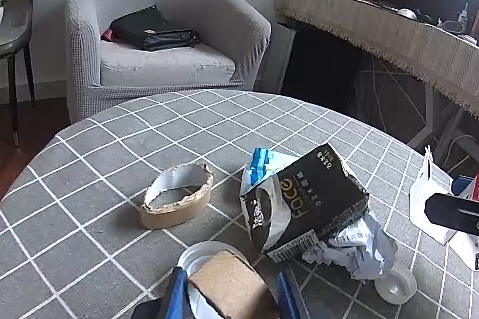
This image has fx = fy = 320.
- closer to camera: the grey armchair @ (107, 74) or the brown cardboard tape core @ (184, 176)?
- the brown cardboard tape core
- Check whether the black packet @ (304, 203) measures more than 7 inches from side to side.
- no
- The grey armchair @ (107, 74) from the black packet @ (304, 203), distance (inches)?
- 35.3 inches
